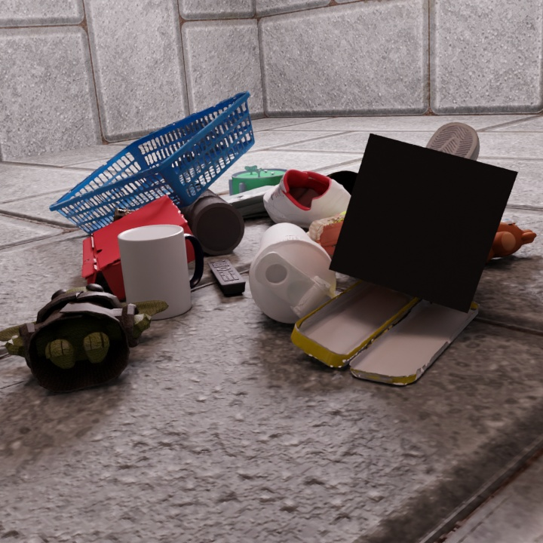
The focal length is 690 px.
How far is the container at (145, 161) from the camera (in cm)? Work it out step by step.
Opposite edges: (49, 208), (250, 115)
Actual span parallel to the image plane ≈ 39.2 cm
Span in the image = √((250 − 49)² + (208 − 115)²) = 221 px
Depth = focal length × actual span ÷ span in the image = 690 × 39.2 ÷ 221 = 122.4 cm
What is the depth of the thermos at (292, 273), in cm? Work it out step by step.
Opposite edges: (291, 223), (291, 324)
Actual span parallel to the image plane ≈ 12.0 cm
Span in the image = 324 − 223 = 101 px
Depth = focal length × actual span ÷ span in the image = 690 × 12.0 ÷ 101 = 82.0 cm
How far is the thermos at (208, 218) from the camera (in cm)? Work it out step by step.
Opposite edges: (198, 198), (233, 250)
Actual span parallel to the image plane ≈ 10.6 cm
Span in the image = √((233 − 198)² + (250 − 198)²) = 63 px
Depth = focal length × actual span ÷ span in the image = 690 × 10.6 ÷ 63 = 116.1 cm
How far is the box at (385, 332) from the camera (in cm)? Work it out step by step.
Opposite edges: (291, 340), (478, 310)
Actual span parallel to the image plane ≈ 19.0 cm
Span in the image = √((478 − 291)² + (340 − 310)²) = 189 px
Depth = focal length × actual span ÷ span in the image = 690 × 19.0 ÷ 189 = 69.4 cm
